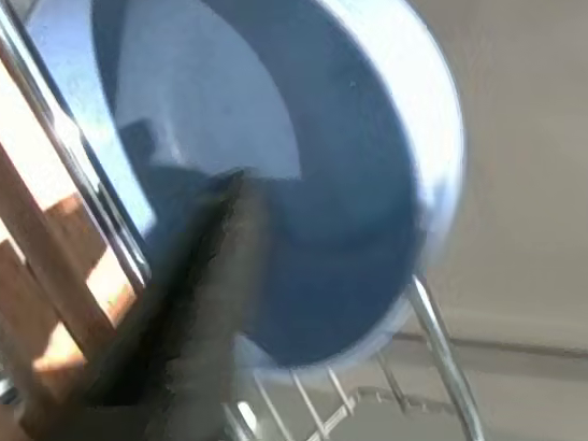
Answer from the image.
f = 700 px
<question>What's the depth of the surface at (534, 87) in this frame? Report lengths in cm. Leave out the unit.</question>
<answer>29</answer>
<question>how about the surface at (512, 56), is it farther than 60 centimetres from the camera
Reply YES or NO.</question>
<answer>NO</answer>
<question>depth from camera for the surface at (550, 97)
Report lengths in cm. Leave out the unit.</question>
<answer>29</answer>
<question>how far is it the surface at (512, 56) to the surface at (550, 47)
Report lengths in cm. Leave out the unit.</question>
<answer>2</answer>
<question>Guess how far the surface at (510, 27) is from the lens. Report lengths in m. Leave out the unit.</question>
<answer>0.28</answer>
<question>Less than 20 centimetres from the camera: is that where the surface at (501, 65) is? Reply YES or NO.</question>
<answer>NO</answer>
